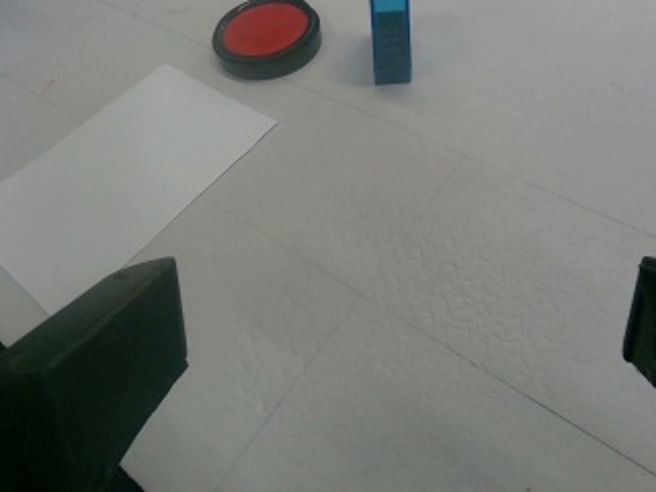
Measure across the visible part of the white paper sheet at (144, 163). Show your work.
Real size ≈ 14.7 cm
Opposite edges: (3, 265), (231, 101)
Apparent size = √((231 − 3)² + (265 − 101)²) = 281 px
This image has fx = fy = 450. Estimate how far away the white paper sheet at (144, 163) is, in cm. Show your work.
Distance = focal length × real size / apparent size = 450 × 14.7 / 281 = 23.5 cm
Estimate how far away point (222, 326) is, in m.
0.194
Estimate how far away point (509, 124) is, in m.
0.235
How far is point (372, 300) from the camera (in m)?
0.193
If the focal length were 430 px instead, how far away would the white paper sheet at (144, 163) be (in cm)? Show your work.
Distance = focal length × real size / apparent size = 430 × 14.7 / 281 = 22.5 cm
